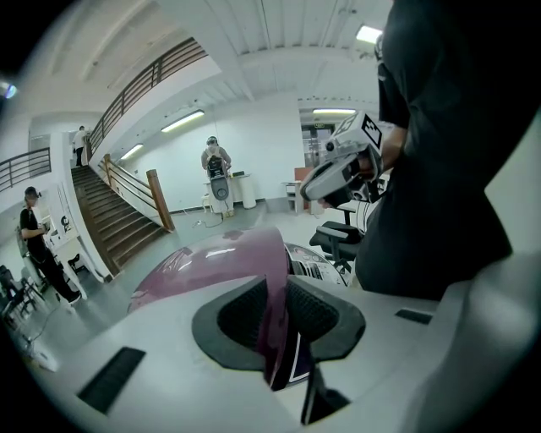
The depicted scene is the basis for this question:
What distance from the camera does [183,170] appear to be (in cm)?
295.7

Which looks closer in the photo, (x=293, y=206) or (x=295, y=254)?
(x=295, y=254)

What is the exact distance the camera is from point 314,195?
181 millimetres

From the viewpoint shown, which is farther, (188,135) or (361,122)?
(188,135)

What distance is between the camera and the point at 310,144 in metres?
4.92

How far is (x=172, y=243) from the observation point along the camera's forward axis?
5.848ft

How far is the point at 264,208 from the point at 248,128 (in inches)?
74.52

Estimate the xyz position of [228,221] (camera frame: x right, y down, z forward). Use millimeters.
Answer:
(-849, 126, 2323)

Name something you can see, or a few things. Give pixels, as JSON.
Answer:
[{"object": "lid", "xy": [215, 264]}]

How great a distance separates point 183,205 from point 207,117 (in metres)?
2.53

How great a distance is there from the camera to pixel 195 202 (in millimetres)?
3297

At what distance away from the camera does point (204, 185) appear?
3.10 metres

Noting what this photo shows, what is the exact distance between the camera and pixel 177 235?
6.643ft

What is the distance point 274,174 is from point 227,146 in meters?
1.30

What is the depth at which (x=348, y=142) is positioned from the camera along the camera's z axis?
187mm

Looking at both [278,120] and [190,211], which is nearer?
[278,120]

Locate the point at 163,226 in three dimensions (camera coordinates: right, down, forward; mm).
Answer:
(-2267, 225, 2140)

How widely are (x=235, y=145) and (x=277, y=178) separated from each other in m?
1.26
